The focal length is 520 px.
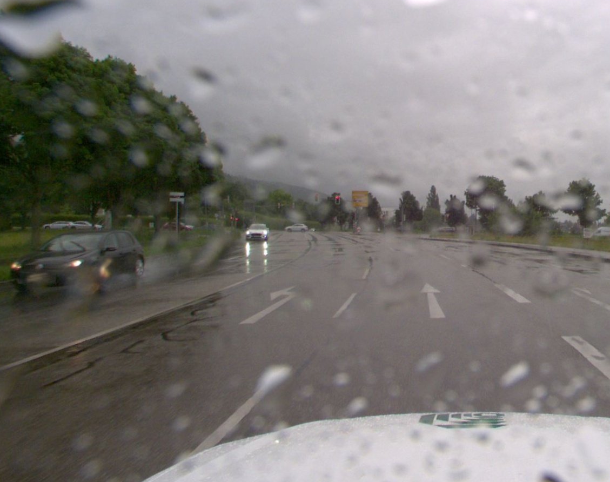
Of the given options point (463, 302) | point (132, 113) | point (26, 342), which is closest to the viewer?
point (26, 342)

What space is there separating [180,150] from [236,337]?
107 ft

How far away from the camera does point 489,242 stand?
4348cm

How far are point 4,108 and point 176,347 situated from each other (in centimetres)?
1870

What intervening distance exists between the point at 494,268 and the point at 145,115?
89.9 feet

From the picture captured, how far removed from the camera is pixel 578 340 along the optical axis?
20.3ft

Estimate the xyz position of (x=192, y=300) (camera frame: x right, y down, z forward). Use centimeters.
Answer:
(-227, 128, 1307)

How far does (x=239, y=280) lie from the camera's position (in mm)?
16450

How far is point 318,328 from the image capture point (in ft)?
27.8

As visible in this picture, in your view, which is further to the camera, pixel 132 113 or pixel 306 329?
pixel 132 113

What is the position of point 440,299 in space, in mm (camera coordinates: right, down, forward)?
(2865, 1224, 10669)

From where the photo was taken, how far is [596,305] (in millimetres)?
8894

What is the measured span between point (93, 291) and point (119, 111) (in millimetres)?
19727

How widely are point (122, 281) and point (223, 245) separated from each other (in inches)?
1101

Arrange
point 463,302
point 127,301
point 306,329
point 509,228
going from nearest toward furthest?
point 306,329
point 463,302
point 127,301
point 509,228

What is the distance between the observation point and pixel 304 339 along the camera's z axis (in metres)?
7.65

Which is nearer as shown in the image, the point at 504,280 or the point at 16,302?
the point at 504,280

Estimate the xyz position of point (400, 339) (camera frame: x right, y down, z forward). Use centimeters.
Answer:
(137, 135, 722)

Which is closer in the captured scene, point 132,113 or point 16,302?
point 16,302

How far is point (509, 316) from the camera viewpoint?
27.1ft

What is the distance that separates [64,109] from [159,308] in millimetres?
23495

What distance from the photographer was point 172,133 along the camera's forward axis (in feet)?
129

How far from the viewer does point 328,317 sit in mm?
9450
